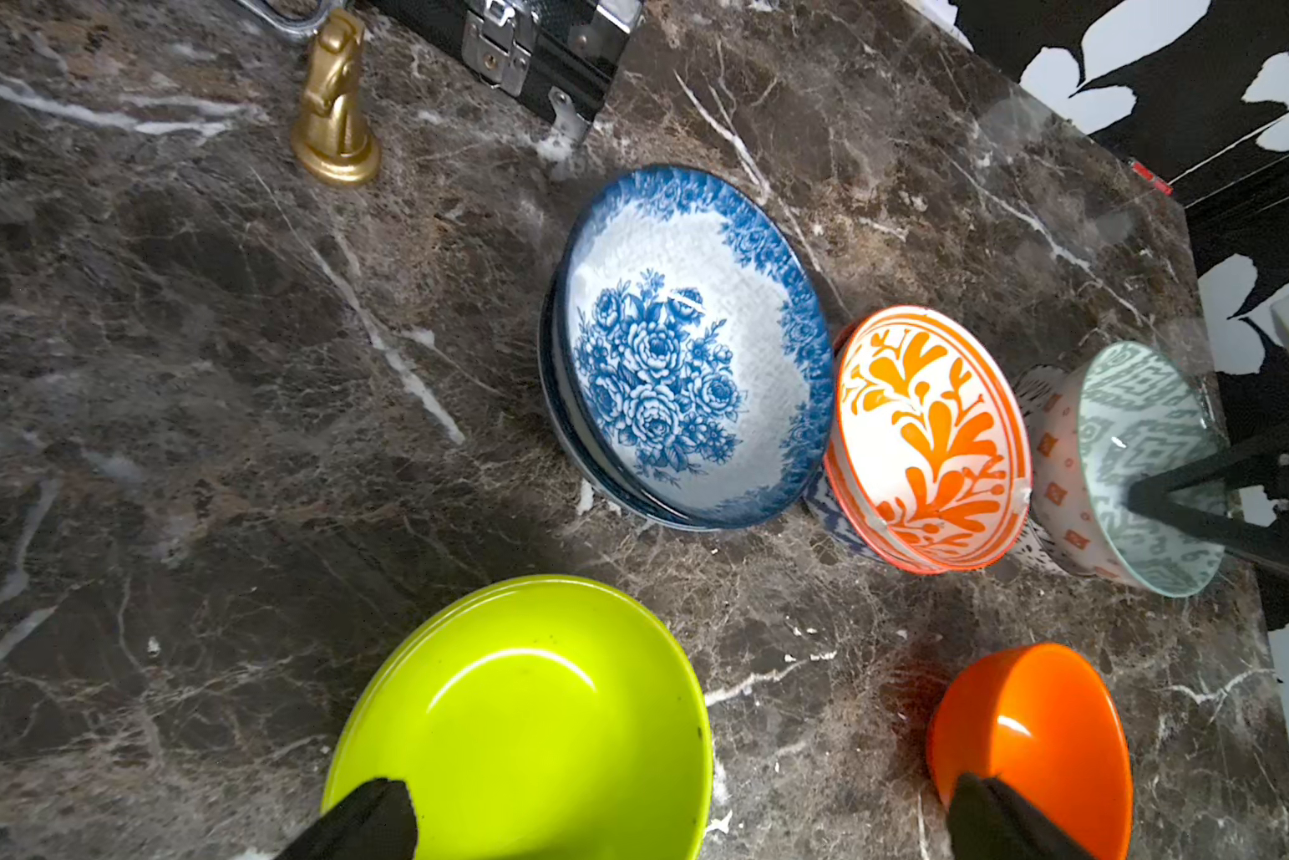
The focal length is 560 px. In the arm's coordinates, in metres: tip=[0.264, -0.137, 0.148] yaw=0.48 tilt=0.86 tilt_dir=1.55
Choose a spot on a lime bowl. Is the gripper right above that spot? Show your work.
Lime bowl: at (530, 711)
Going straight down, the gripper lands at: (511, 720)
Gap right in the picture ≈ 0.007 m
Gap up in the picture ≈ 0.002 m
Picture right, in the arm's axes = (cos(yaw), sin(yaw)) = (cos(0.48), sin(0.48)) = (0.887, 0.462)
Picture up, in the arm's axes = (-sin(yaw), cos(yaw)) = (-0.462, 0.887)
Move = gap right × picture right + gap up × picture up = 0.007 × (0.887, 0.462) + 0.002 × (-0.462, 0.887) = (0.005, 0.005) m
Target = tip + move = (0.264, -0.137) + (0.005, 0.005) = (0.269, -0.132) m
Length of the move = √(0.005² + 0.005²) = 0.007 m
Lined up (within 0.02 m)? 0.007 < 0.02, so yes
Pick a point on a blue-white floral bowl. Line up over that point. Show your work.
Blue-white floral bowl: at (692, 331)
Going straight down, the gripper lands at: (511, 720)
Gap right in the picture ≈ 0.059 m
Gap up in the picture ≈ 0.145 m
Picture right, in the arm's axes = (cos(yaw), sin(yaw)) = (cos(0.48), sin(0.48)) = (0.887, 0.462)
Picture up, in the arm's axes = (-sin(yaw), cos(yaw)) = (-0.462, 0.887)
Move = gap right × picture right + gap up × picture up = 0.059 × (0.887, 0.462) + 0.145 × (-0.462, 0.887) = (-0.015, 0.156) m
Target = tip + move = (0.264, -0.137) + (-0.015, 0.156) = (0.249, 0.019) m
Length of the move = √((-0.015)² + 0.156²) = 0.157 m
Lined up already (within 0.02 m)? 0.157 ≥ 0.02, so no
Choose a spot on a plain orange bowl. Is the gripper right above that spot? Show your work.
Plain orange bowl: at (1026, 725)
Going straight down, the gripper lands at: (511, 720)
Gap right in the picture ≈ 0.277 m
Gap up in the picture ≈ -0.017 m
Picture right, in the arm's axes = (cos(yaw), sin(yaw)) = (cos(0.48), sin(0.48)) = (0.887, 0.462)
Picture up, in the arm's axes = (-sin(yaw), cos(yaw)) = (-0.462, 0.887)
Move = gap right × picture right + gap up × picture up = 0.277 × (0.887, 0.462) + (-0.017) × (-0.462, 0.887) = (0.254, 0.113) m
Target = tip + move = (0.264, -0.137) + (0.254, 0.113) = (0.518, -0.024) m
Length of the move = √(0.254² + 0.113²) = 0.278 m
Lined up (within 0.02 m)? 0.278 ≥ 0.02, so no
